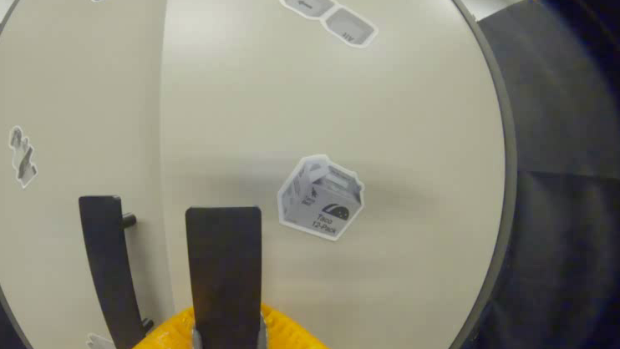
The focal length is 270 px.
Query: Does the spot at pixel (199,338) fall at a range of less than 17 cm from the camera?
Result: Yep
Query: Estimate, in the real 3D scene, the distance from the spot at pixel (199,338) to the spot at pixel (7,138). Give it in cm.
Result: Approximately 25.7 cm
Query: In this picture, how far from the camera is the spot at pixel (344,272)? Give it in cm.
Result: Approximately 15.8 cm
Query: If I'm looking through this camera, how far away is the spot at pixel (180,245)? Give it in cm.
Result: Approximately 14.1 cm
Query: The spot at pixel (404,203) is how far from the camera? Give it in cm.
Result: Approximately 16.1 cm
